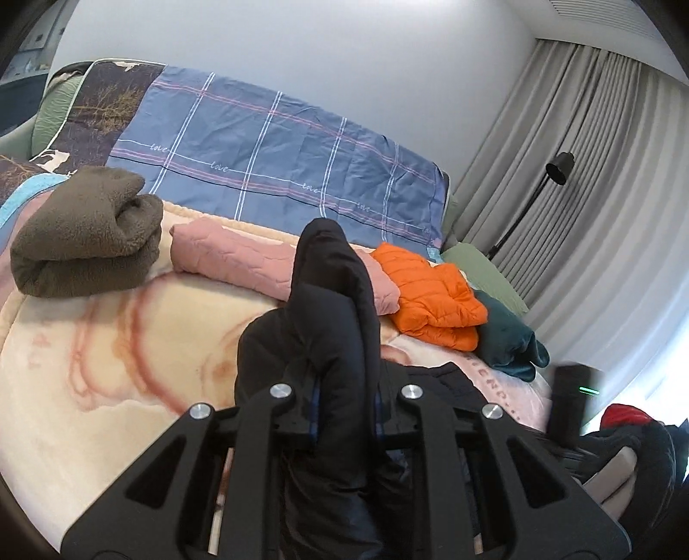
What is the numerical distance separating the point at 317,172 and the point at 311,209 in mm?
175

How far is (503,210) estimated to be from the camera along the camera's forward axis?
1323 millimetres

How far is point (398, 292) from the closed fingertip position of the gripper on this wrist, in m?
0.40

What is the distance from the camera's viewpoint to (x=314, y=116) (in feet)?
3.23

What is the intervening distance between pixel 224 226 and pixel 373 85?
1.03 metres

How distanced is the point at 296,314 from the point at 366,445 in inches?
2.34

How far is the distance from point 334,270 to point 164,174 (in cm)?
90.7

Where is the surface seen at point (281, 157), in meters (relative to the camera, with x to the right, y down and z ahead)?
(-0.245, -0.460, 0.948)

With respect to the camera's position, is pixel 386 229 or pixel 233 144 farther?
pixel 386 229

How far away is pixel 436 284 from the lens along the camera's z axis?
584 millimetres

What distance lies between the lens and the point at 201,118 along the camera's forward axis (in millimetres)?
767

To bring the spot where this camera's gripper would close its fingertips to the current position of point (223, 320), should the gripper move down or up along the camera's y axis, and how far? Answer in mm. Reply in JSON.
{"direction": "down", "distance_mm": 31}

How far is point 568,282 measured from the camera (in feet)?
3.08

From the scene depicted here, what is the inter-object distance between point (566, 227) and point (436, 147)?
0.88 m

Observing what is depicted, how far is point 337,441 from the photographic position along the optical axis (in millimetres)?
78

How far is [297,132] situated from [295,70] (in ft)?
1.13

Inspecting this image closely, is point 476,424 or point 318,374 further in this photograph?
point 318,374

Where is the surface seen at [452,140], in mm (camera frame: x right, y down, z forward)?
(674, -830, 1395)

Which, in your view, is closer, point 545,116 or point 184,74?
point 184,74

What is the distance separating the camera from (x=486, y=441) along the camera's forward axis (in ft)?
0.18

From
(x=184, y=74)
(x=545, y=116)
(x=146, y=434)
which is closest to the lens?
(x=146, y=434)

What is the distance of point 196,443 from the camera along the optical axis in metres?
0.05

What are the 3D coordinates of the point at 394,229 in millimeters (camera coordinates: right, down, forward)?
(229, -204, 1190)

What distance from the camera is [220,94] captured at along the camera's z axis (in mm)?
785

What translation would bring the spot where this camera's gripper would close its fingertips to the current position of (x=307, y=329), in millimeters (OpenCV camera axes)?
(-14, -13, -28)

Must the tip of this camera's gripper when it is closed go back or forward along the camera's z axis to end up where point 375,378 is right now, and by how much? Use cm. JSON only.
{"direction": "back", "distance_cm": 3.9}

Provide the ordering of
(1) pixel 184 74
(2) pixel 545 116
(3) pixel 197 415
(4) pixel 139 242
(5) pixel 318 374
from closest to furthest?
1. (3) pixel 197 415
2. (5) pixel 318 374
3. (4) pixel 139 242
4. (1) pixel 184 74
5. (2) pixel 545 116
